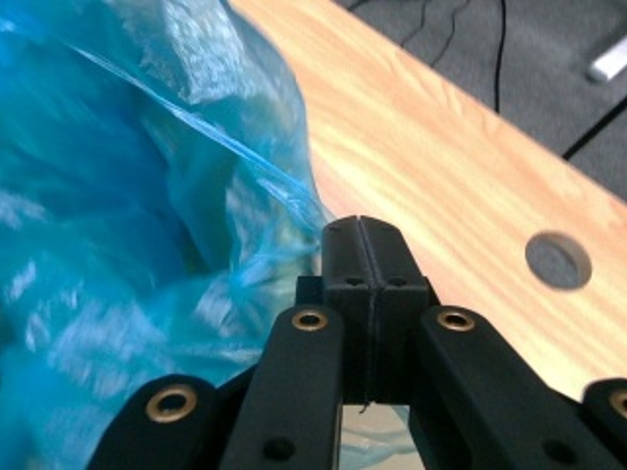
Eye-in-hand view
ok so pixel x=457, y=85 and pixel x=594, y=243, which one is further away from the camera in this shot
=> pixel x=457, y=85
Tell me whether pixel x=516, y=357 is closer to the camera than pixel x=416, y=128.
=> yes
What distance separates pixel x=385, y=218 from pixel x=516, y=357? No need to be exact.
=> ~0.28 metres
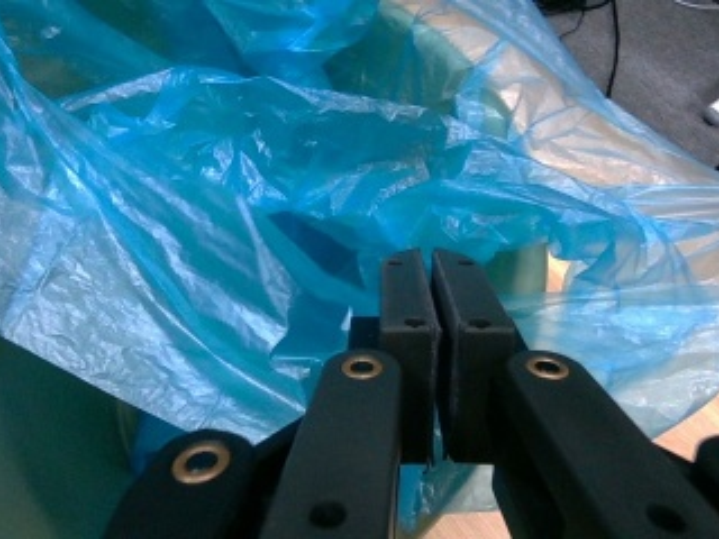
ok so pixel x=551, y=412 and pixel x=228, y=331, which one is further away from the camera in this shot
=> pixel x=228, y=331
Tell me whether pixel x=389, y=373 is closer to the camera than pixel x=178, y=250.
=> yes
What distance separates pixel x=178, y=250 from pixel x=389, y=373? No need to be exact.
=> ~0.09 metres
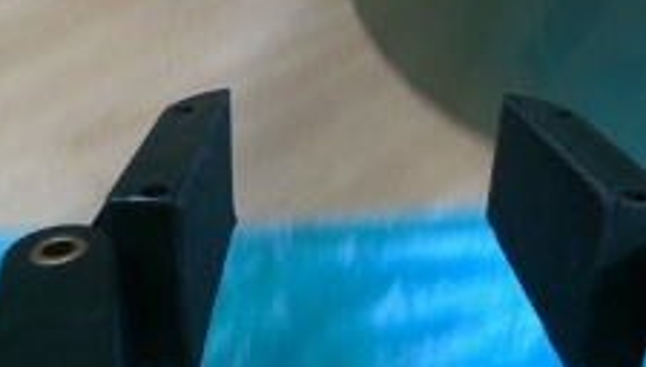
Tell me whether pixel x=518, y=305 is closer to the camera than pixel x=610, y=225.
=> no
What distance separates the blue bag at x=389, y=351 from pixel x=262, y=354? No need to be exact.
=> ~0.03 metres
